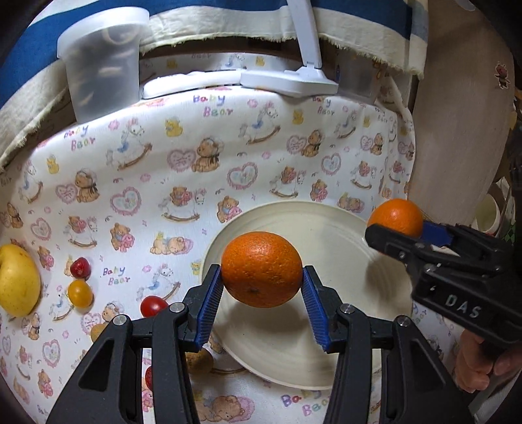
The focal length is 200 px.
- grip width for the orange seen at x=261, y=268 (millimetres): 46
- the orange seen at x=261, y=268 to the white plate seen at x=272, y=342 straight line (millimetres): 76
